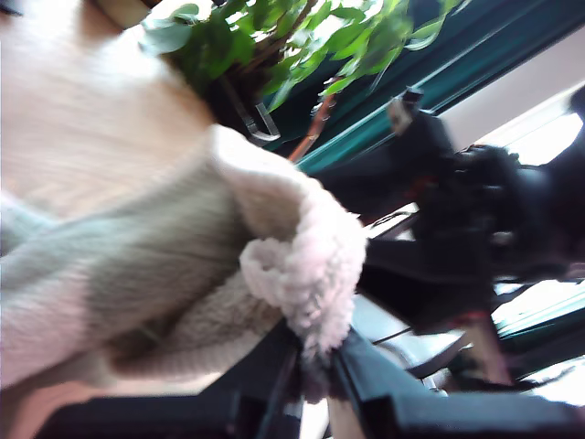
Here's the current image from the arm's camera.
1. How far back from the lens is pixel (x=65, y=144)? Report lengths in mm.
That's 301 mm.
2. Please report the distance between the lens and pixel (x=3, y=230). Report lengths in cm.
20.5 cm from the camera.
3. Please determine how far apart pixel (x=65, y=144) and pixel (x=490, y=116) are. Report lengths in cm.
Around 187.2 cm.
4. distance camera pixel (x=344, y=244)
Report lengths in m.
Close to 0.108 m.
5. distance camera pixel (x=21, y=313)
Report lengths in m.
Looks like 0.139 m.
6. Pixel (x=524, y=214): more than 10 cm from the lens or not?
Yes
